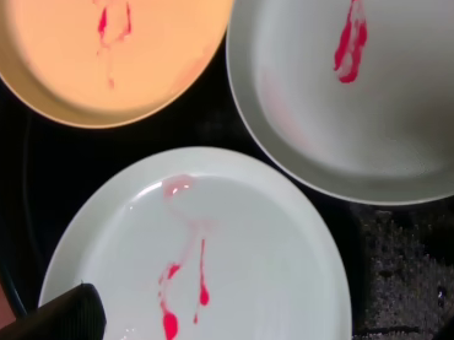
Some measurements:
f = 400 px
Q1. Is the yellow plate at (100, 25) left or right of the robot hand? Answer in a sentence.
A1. To line up with the yellow plate at (100, 25), the gripper must shift left.

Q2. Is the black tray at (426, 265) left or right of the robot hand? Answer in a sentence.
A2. To line up with the black tray at (426, 265), the gripper must shift right.

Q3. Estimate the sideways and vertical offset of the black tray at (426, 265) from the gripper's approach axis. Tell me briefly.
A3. Go 7.3 cm right and 6.4 cm down.

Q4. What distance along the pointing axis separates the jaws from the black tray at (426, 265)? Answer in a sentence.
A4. The black tray at (426, 265) lies ahead of the gripper tips, along the gripper axis, by 9.7 cm.

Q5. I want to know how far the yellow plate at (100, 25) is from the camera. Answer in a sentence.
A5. Measured from the camera, the yellow plate at (100, 25) is 26.2 cm away.

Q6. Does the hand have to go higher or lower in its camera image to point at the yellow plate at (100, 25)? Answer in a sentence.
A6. Going by the hand-eye camera, the hand must shift toward the yellow plate at (100, 25) up.

